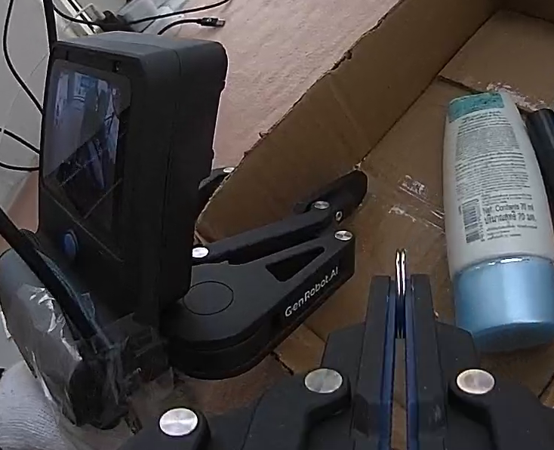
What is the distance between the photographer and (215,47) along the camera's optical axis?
0.416 ft

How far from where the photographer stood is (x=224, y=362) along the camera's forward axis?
0.15m

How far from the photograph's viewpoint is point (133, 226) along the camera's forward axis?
12.5cm

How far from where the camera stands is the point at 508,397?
70 millimetres

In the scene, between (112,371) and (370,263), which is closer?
(112,371)

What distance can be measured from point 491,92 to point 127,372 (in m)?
0.22

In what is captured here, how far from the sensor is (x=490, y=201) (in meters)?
0.18

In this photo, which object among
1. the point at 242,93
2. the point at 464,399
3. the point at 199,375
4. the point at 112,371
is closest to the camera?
the point at 464,399

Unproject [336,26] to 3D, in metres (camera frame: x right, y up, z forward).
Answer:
(0.043, 0.159, 0.351)

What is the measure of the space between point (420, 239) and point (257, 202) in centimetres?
8.4

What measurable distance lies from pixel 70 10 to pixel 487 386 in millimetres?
534

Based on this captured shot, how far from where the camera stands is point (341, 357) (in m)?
0.09

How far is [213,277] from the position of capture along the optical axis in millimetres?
167

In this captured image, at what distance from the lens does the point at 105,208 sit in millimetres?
133

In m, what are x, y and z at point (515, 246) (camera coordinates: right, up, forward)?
(0.091, -0.010, 0.163)

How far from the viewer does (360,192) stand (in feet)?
0.80

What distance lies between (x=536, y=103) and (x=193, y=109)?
192 mm

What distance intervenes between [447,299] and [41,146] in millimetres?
185

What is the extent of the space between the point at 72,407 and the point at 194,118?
0.303 feet

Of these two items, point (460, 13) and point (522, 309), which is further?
point (460, 13)

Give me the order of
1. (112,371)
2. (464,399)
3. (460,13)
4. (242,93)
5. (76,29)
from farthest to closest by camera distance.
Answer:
(76,29)
(242,93)
(460,13)
(112,371)
(464,399)

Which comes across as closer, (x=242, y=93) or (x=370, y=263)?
(x=370, y=263)

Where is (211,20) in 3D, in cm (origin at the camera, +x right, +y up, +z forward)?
(-7.6, 20.4, 44.6)
